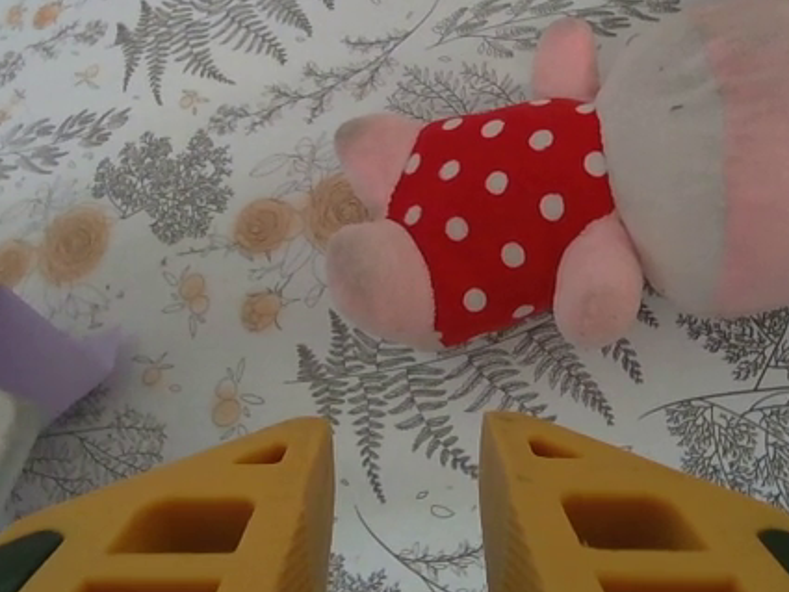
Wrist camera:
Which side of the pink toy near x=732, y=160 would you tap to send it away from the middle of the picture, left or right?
left

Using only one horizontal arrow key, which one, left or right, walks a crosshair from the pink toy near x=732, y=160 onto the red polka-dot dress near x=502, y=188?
left

